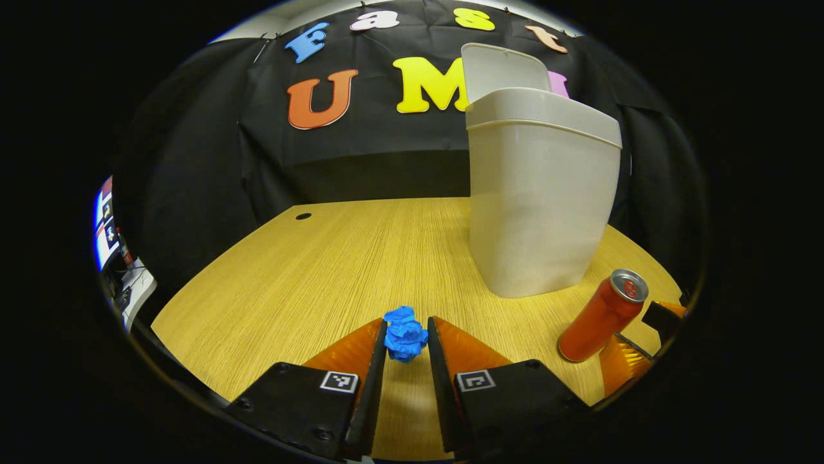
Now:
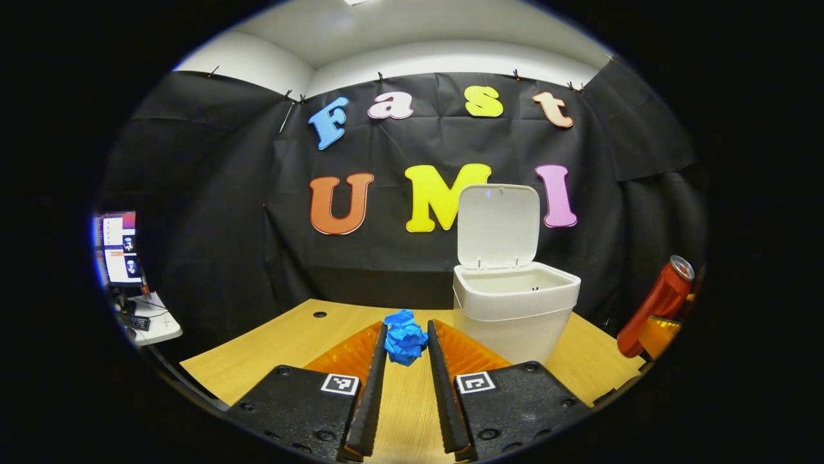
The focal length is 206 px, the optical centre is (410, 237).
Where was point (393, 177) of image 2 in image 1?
[380, 70]
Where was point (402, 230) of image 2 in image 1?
[392, 112]
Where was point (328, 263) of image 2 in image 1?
[310, 162]
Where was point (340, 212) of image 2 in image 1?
[321, 106]
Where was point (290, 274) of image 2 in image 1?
[269, 183]
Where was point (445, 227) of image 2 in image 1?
[441, 107]
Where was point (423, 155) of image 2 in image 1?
[412, 51]
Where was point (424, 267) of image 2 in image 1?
[421, 146]
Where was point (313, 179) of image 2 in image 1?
[291, 86]
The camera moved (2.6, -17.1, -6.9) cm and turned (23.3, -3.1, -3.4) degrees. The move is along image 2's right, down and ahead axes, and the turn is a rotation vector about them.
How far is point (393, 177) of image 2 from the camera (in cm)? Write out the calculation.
In image 1: (380, 70)
Lens distortion: too large to triangulate
Depth ≈ 80.2 cm
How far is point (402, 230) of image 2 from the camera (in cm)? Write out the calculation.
In image 1: (392, 112)
Lens distortion: too large to triangulate
Depth ≈ 78.5 cm
